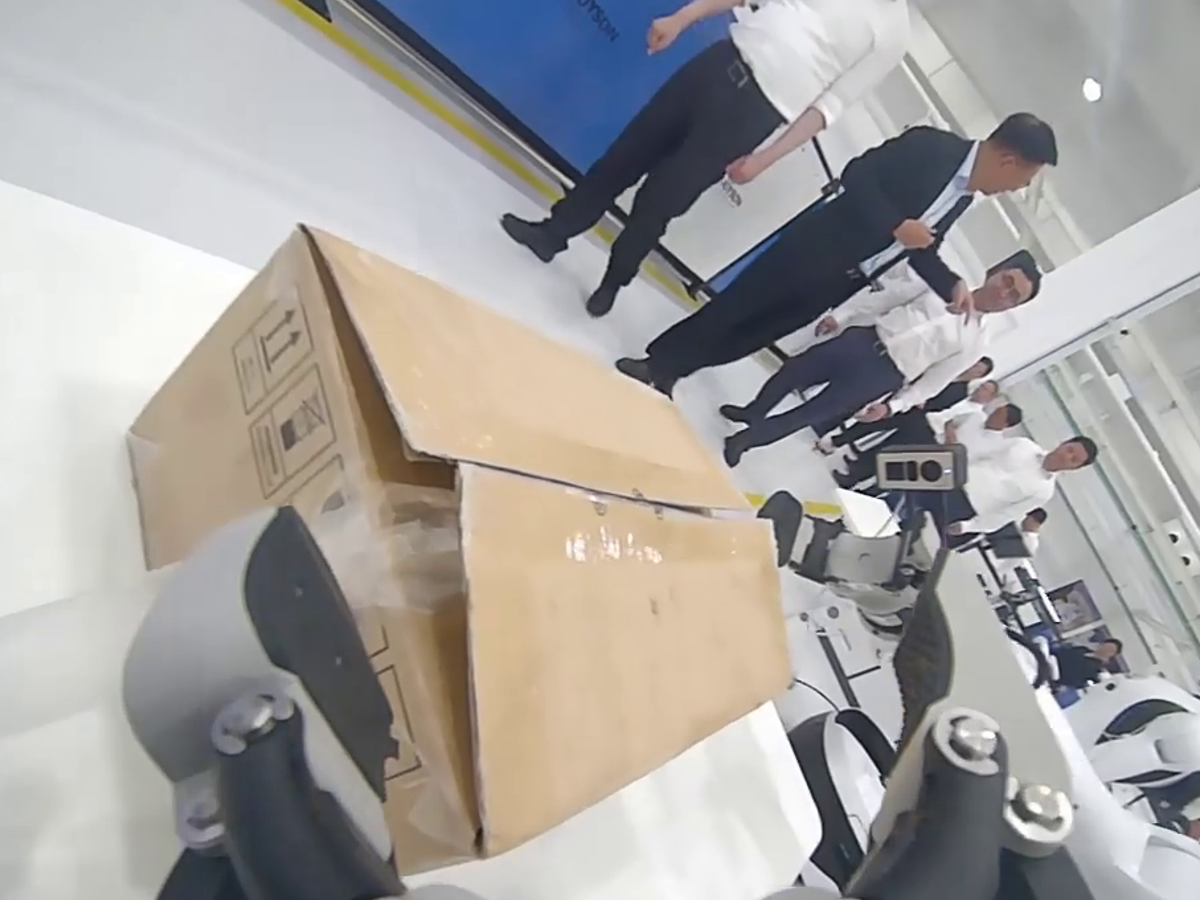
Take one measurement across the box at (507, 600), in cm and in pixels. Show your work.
Physical size ~ 25.6 cm
Edges: (247, 287), (650, 771)
Size in the image = sqrt((650 - 247)**2 + (771 - 287)**2) = 630 px
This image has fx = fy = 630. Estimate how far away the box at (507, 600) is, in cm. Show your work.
Depth = focal length * physical size / size in the image = 630 * 25.6 / 630 = 25.6 cm
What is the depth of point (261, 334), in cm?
24.0
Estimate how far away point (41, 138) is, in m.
1.00
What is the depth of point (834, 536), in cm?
49.8
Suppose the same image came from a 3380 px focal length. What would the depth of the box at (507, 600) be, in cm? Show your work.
Depth = focal length * physical size / size in the image = 3380 * 25.6 / 630 = 137.3 cm
